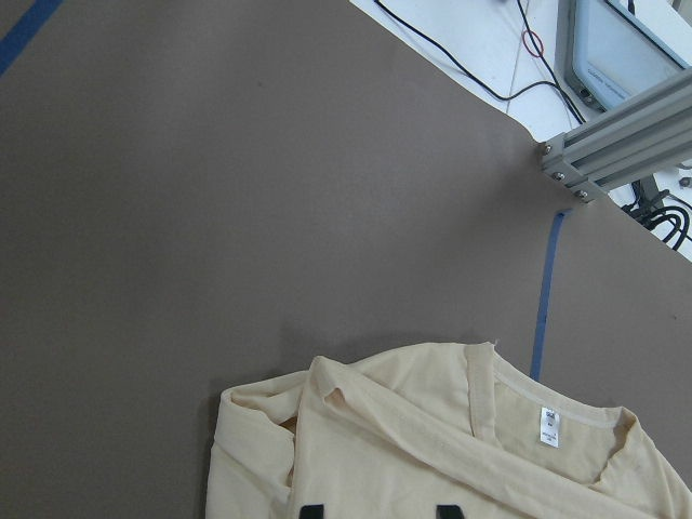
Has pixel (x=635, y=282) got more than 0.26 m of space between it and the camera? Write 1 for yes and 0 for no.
1
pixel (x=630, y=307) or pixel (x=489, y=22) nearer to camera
Pixel (x=630, y=307).
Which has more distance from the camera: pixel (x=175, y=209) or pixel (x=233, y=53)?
Pixel (x=233, y=53).
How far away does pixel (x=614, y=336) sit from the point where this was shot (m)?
0.451 m.
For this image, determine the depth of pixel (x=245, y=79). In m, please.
0.325 m.
